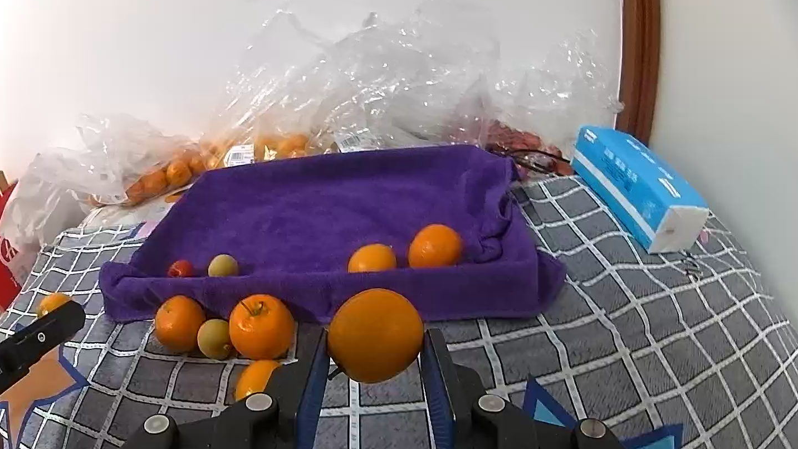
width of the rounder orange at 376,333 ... 0.030 meters
